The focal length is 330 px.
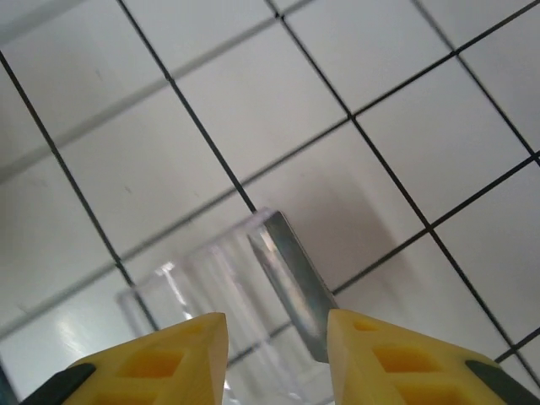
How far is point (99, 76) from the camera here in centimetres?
25.3

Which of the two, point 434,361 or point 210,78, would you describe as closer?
point 434,361

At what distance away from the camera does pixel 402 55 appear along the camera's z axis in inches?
10.18

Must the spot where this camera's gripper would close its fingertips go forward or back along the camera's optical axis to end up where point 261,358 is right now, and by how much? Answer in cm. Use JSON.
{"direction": "forward", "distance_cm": 13.1}

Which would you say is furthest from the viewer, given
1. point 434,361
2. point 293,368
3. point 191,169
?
point 191,169

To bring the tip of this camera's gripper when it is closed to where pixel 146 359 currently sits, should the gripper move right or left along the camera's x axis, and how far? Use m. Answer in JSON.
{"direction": "left", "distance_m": 0.028}

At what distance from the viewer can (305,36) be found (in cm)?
25.9

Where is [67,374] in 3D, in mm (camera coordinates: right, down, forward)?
(-38, 31, 61)

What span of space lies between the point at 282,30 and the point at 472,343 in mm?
269

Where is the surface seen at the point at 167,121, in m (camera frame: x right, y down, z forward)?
(-0.076, -0.063, 0.248)

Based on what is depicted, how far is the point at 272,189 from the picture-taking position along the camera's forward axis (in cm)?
24.2

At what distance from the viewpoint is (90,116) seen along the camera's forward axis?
0.248 meters

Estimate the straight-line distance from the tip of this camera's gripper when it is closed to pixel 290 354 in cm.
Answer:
14.8

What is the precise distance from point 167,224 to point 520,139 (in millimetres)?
271

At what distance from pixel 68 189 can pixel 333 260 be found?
198 millimetres

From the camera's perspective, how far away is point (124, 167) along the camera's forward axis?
0.243 meters

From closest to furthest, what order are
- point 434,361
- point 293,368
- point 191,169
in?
point 434,361, point 293,368, point 191,169

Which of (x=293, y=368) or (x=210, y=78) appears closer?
(x=293, y=368)

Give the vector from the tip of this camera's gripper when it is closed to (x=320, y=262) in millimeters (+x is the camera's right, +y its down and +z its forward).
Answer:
(33, 6, 142)

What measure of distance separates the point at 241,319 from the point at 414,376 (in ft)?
0.597

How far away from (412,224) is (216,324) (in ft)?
0.647

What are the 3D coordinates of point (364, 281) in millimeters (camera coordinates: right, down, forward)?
(66, 53, 234)

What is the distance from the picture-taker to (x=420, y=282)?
23.4 cm

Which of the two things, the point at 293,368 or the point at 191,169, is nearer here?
the point at 293,368

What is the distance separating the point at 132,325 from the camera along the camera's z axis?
0.745ft

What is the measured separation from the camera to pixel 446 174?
0.245 meters
